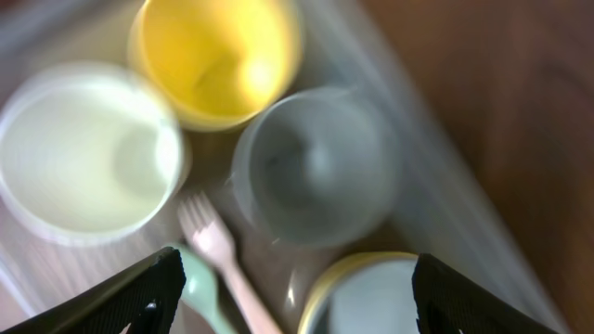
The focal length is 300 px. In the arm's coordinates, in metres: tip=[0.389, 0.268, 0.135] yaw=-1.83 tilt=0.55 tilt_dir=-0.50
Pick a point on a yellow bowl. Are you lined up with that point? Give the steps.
Yellow bowl: at (211, 44)
Spot straight below the gripper: (268, 227)
Error right in the picture ≈ -0.039 m
Error up in the picture ≈ 0.117 m
Picture right, in the arm's axes = (cos(yaw), sin(yaw)) = (cos(-1.83), sin(-1.83)) = (-0.256, -0.967)
Picture up, in the arm's axes = (-sin(yaw), cos(yaw)) = (0.967, -0.256)
Move = error right * picture right + error up * picture up = -0.039 * (-0.256, -0.967) + 0.117 * (0.967, -0.256) = (0.123, 0.008) m
Target = tip + move = (0.389, 0.268) + (0.123, 0.008) = (0.512, 0.276) m
Distance to move = sqrt(0.123^2 + 0.008^2) = 0.123 m
Lined up (within 0.02 m)? 0.123 >= 0.02, so no
